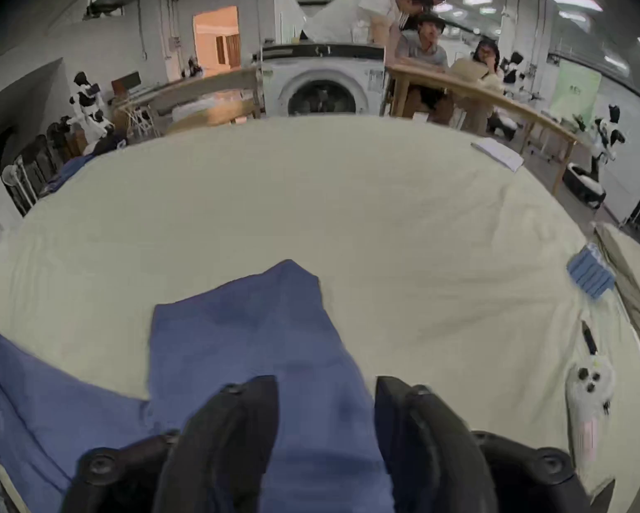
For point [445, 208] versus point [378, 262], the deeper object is point [445, 208].
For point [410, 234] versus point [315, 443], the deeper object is point [410, 234].
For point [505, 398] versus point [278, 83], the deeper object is point [278, 83].
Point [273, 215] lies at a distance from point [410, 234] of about 181 millimetres.
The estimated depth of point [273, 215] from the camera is 310 millimetres.
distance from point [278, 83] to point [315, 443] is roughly 1296 millimetres
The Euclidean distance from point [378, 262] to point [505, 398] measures 194 millimetres.
